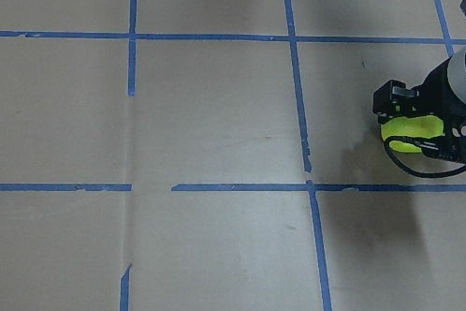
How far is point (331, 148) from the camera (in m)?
0.894
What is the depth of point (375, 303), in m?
0.795
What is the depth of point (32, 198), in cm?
83.7
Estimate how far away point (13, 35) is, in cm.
96.1
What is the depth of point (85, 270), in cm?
79.8
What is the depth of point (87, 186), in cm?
84.9
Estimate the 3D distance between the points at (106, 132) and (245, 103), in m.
0.200
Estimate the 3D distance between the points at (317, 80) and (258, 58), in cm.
9.1
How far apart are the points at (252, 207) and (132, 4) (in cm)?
36.2
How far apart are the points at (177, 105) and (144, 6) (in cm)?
17.7
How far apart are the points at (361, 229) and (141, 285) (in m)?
0.289
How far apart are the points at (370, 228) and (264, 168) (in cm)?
15.5
